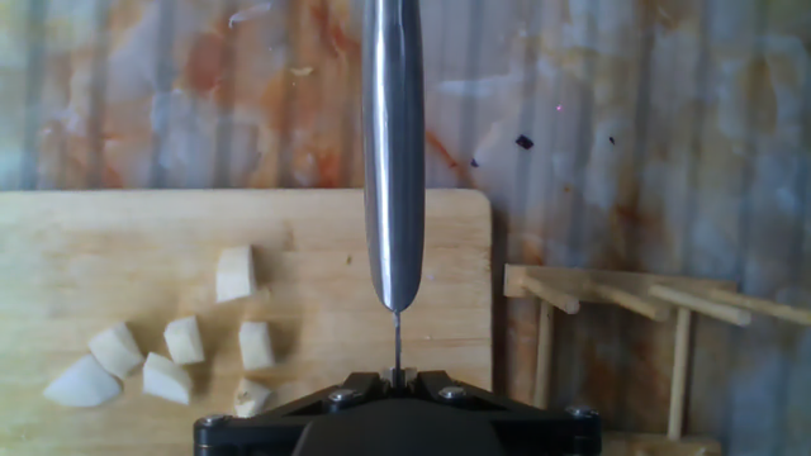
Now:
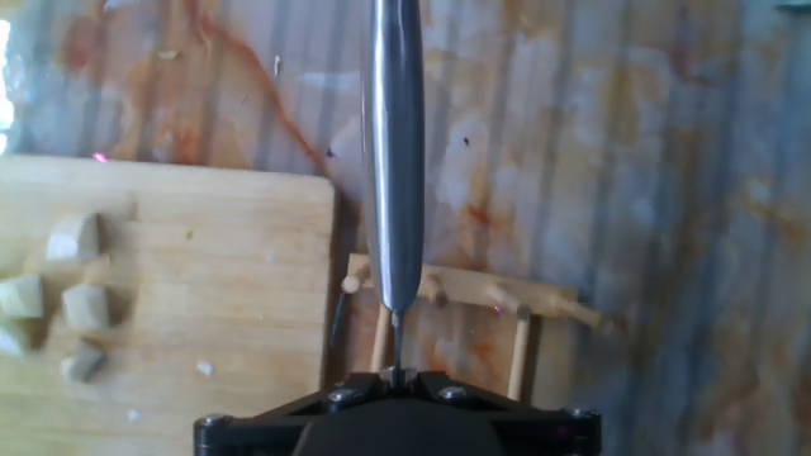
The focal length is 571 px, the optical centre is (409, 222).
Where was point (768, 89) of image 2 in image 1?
out of view
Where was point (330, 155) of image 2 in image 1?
[474, 165]
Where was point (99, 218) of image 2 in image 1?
[254, 251]
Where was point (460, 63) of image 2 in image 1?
[601, 61]
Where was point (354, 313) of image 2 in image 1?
[511, 325]
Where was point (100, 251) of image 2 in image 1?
[258, 285]
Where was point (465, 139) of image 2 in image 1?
[611, 138]
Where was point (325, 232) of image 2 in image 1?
[483, 246]
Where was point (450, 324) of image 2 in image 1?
[608, 327]
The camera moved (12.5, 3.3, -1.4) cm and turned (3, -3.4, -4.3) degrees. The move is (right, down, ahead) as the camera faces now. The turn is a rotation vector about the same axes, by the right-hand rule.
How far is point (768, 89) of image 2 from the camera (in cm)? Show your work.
Match in image 1: out of view, so can't triangulate
Depth ~ 40.5 cm
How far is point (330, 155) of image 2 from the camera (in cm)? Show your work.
Match in image 1: (474, 165)
Lens distortion: small
Corrected for the turn = (474, 165) rotated by (-3, 3.4, 4.3) degrees = (511, 201)
Parallax in x = 511 - 330 = 181 px
Pixels from centre = 511 - 409 = 102 px
Depth = (focal length * move right - pixels from centre * move ahead) / parallax = (571 * 12.5 - 102 * (-1.4)) / 181 = (7137.5 - (-142.8)) / 181 = 7280.3 / 181 = 40.2 cm
